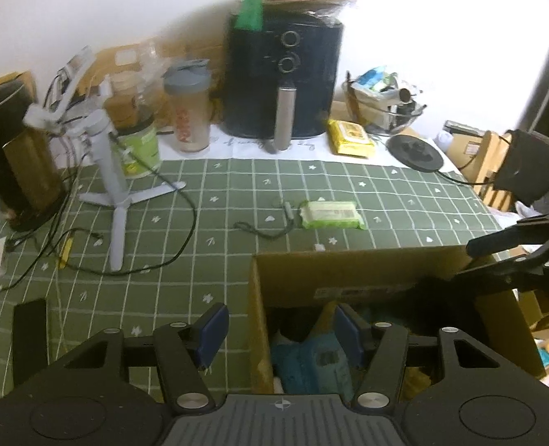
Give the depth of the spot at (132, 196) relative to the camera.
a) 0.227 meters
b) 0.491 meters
b) 0.491 meters
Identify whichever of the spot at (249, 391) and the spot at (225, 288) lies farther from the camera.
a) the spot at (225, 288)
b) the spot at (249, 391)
a) the spot at (225, 288)
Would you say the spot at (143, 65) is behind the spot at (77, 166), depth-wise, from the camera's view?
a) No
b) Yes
b) Yes
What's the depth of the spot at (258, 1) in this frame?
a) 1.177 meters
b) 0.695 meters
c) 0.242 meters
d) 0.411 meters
d) 0.411 meters
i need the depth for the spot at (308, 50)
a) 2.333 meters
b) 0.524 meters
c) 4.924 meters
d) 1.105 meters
b) 0.524 meters
